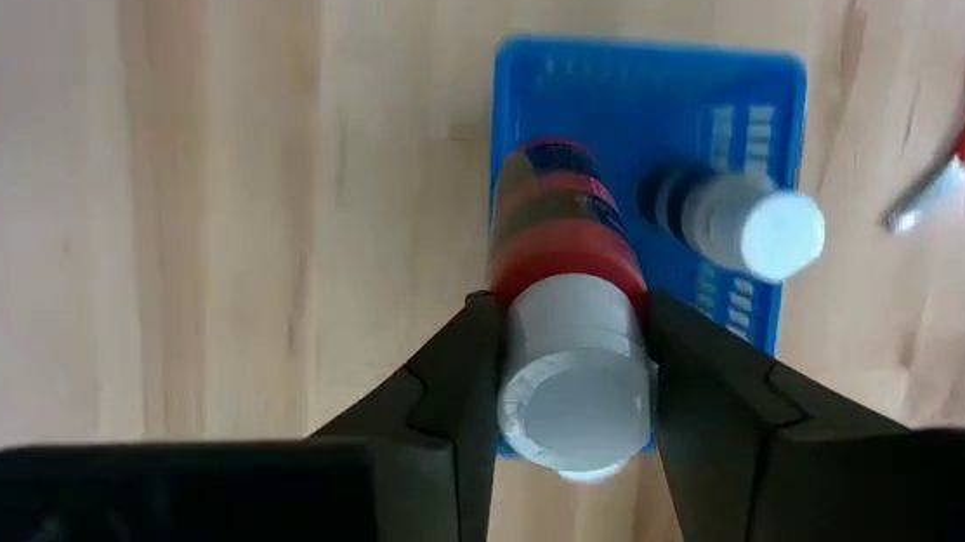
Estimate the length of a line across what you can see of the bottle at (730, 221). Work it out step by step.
True size ≈ 3.1 cm
Edges: (716, 265), (746, 174)
Size in the image = √((746 − 716)² + (265 − 174)²) = 96 px
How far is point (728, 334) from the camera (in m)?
0.087
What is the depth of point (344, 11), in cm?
23.2
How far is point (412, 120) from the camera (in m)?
0.244
